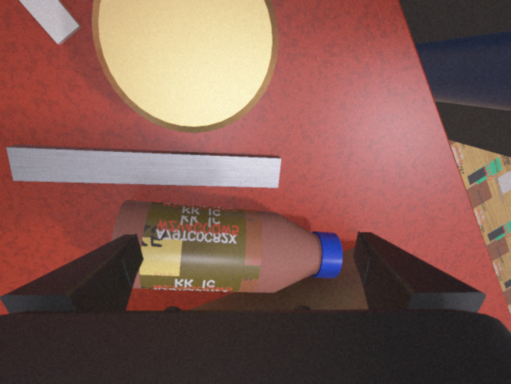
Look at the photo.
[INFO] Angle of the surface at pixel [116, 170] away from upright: 90°
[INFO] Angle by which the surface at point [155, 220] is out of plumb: 28°
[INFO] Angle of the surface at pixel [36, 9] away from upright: 90°
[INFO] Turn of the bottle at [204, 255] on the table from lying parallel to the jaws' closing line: 10°
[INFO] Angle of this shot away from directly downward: 23°
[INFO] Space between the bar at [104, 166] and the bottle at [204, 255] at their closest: 10 mm
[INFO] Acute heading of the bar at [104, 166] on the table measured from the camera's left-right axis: 5°
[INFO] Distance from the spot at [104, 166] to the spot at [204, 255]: 80 mm
